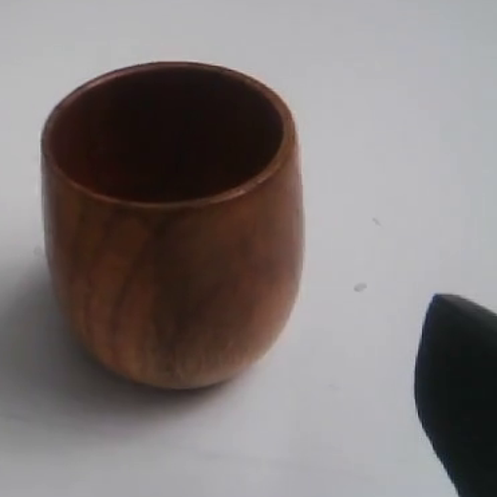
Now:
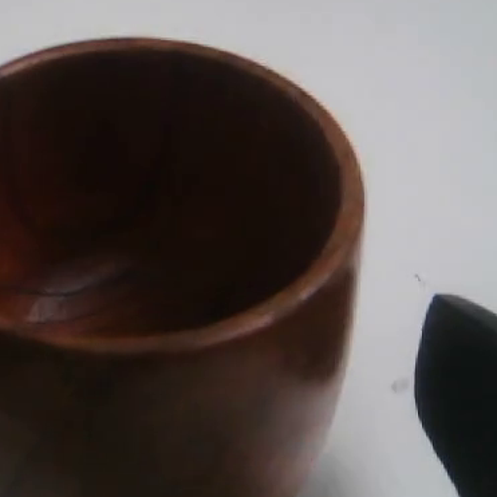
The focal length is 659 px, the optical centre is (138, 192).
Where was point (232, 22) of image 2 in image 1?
[233, 50]
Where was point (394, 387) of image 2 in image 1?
[356, 288]
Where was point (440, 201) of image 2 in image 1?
[393, 168]
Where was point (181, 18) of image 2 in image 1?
[193, 49]
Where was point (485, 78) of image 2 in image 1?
[433, 78]
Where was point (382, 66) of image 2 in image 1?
[352, 74]
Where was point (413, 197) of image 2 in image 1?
[373, 167]
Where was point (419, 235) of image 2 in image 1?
[377, 192]
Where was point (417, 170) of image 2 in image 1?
[377, 148]
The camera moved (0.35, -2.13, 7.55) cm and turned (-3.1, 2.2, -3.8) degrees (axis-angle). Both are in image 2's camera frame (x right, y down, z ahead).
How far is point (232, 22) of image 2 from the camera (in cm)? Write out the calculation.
Match in image 1: (233, 50)
Lens distortion: small
With the camera's turn undone = (233, 50) rotated by (3.1, -2.2, 3.8) degrees = (219, 19)
Parallax in x = 219 − 232 = -13 px
Pixels from centre = 219 − 138 = 81 px
Depth = (focal length × move right − pixels from centre × move ahead) ÷ parallax = (659 × 0.35 − 81 × 7.55) ÷ (-13) = (230.65 − 611.55) ÷ (-13) = -380.9 ÷ (-13) = 29.3 cm
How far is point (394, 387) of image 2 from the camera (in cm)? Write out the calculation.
Match in image 1: (356, 288)
Lens distortion: small
With the camera's turn undone = (356, 288) rotated by (3.1, -2.2, 3.8) degrees = (321, 264)
Parallax in y = 264 − 387 = -123 px
Pixels from centre = 264 − 192 = 72 px
Depth = (focal length × move down − pixels from centre × move ahead) ÷ parallax = (659 × (-2.13) − 72 × 7.55) ÷ (-123) = (-1403.67 − 543.6) ÷ (-123) = -1947.27 ÷ (-123) = 15.8 cm
